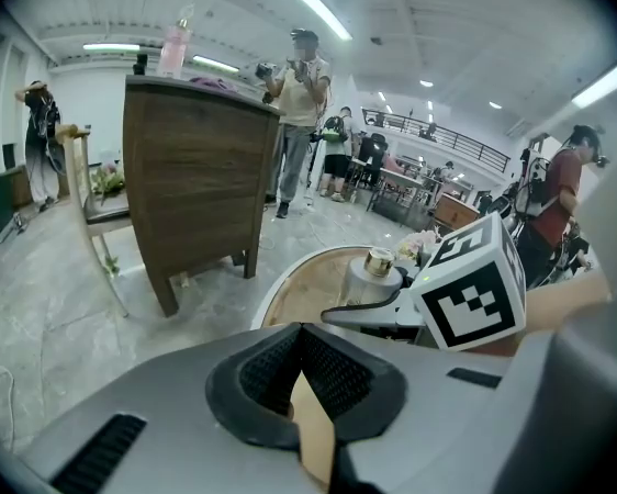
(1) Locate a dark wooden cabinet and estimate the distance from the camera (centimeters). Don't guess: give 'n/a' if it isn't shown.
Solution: (194,181), 38 centimetres
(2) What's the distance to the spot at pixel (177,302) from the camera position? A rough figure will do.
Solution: 54 centimetres
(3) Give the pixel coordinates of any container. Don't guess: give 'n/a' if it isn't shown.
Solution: (372,273)
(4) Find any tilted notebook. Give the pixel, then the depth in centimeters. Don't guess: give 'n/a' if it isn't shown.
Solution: n/a
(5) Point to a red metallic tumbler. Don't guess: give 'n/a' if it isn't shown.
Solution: n/a
